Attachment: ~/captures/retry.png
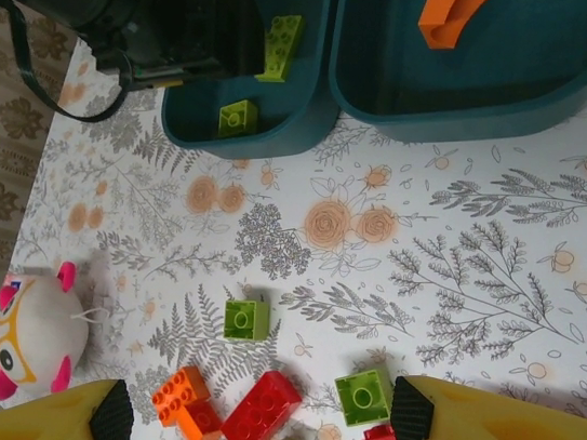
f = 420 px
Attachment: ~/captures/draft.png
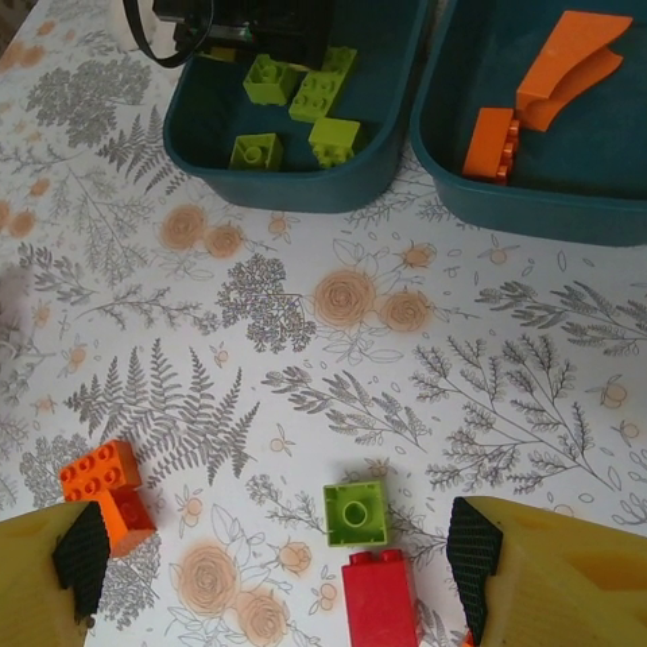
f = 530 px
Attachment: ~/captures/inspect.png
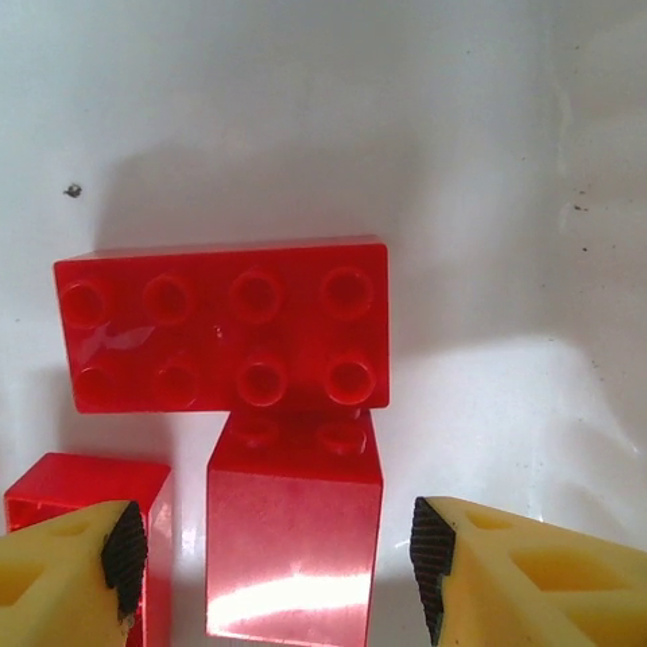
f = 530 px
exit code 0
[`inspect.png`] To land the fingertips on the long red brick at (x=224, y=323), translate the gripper 10 millimeters left, 31 millimeters up and 18 millimeters forward.
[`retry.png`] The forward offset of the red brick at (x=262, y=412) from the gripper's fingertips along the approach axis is 164 millimeters.
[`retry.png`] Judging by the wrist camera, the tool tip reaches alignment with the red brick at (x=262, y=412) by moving down.
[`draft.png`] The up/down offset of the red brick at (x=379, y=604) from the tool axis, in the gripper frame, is 158 millimeters down.
